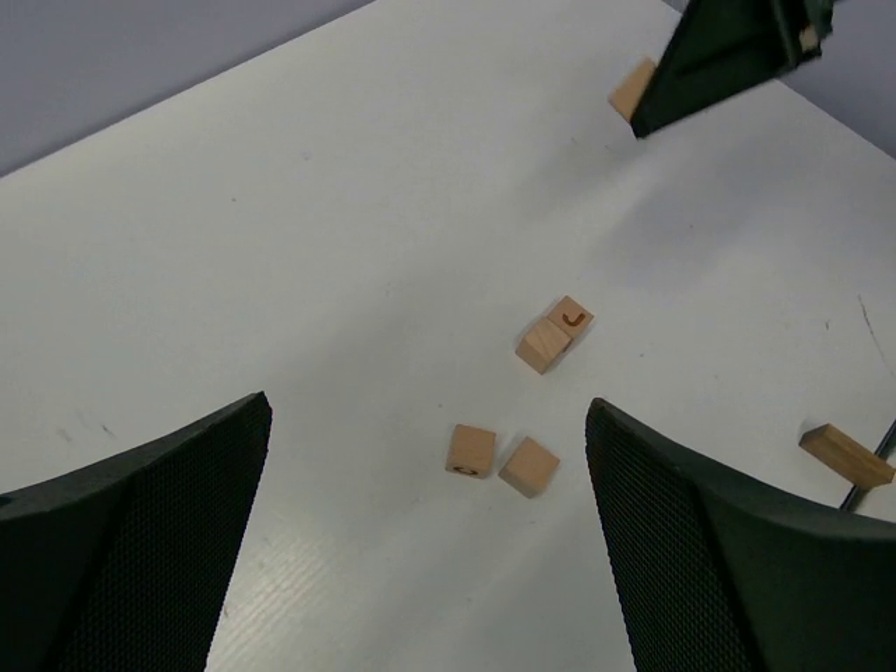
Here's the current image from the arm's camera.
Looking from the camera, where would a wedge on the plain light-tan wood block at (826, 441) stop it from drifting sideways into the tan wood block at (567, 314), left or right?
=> left
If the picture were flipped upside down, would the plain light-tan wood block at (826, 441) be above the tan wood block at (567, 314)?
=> yes
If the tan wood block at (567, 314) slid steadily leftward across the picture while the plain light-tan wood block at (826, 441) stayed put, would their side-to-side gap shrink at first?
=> no
